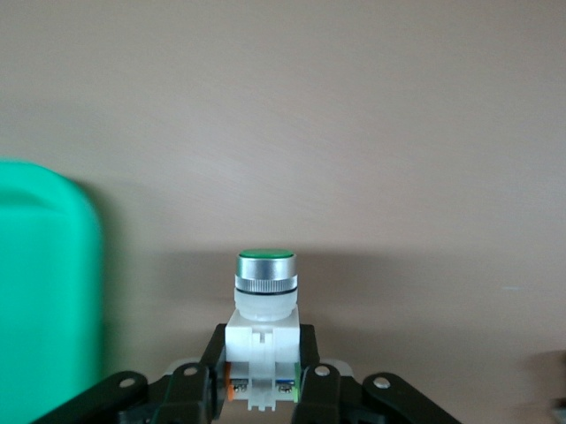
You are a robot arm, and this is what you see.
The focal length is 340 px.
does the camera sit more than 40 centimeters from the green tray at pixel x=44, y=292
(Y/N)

N

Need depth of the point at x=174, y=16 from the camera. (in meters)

about 0.199 meters

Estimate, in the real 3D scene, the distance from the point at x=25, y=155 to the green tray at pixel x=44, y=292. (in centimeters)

about 8.0 centimeters

